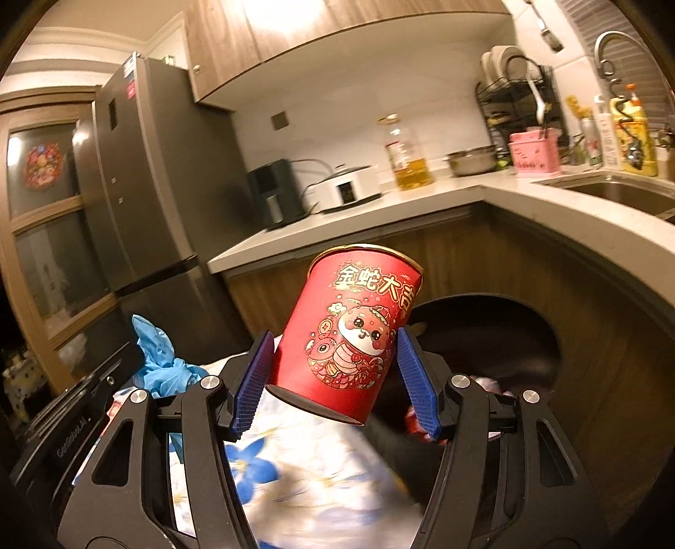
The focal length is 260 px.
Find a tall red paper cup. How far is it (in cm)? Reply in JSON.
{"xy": [333, 355], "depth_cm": 10.1}
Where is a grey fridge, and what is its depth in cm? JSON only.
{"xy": [163, 174], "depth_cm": 72.1}
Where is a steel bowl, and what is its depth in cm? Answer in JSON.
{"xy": [476, 161], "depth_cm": 87.1}
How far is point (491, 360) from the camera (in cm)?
31.0
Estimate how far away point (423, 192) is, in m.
0.77
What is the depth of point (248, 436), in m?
0.28
